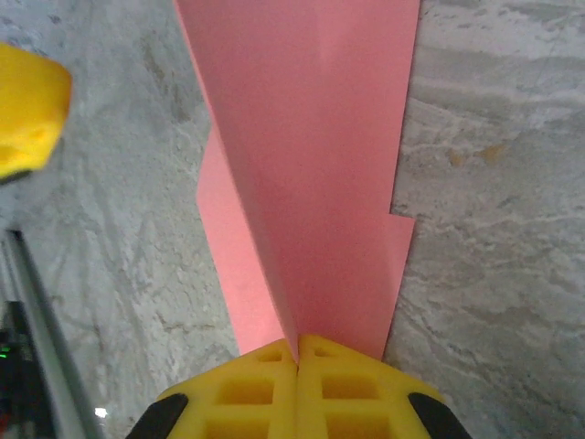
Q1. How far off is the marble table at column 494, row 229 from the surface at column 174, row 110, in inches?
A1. 6.9 inches

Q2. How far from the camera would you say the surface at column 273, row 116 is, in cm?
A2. 12.8 centimetres

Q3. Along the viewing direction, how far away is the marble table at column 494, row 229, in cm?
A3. 7.6 centimetres

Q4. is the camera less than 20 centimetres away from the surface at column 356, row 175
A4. yes

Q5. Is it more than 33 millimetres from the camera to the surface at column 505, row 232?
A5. yes

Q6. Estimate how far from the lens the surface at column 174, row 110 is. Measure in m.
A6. 0.197 metres

